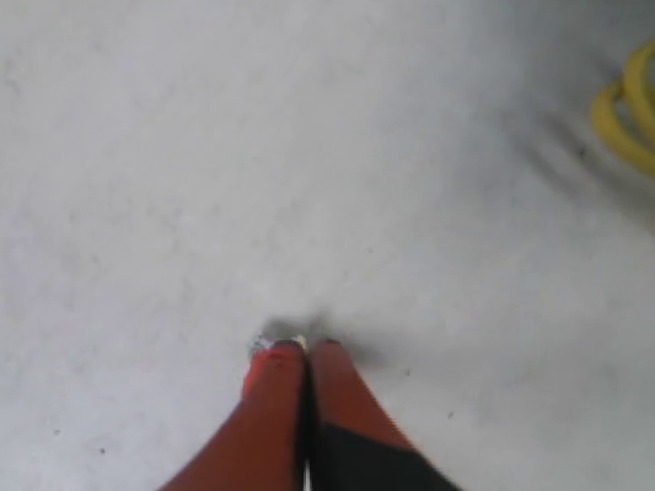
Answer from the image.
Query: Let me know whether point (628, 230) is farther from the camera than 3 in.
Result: yes
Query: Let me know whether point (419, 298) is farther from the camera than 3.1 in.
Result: yes
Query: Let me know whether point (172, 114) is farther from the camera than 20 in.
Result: no
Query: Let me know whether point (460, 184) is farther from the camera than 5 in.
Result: yes
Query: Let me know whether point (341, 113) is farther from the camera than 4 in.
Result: yes
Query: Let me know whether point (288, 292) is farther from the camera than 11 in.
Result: no
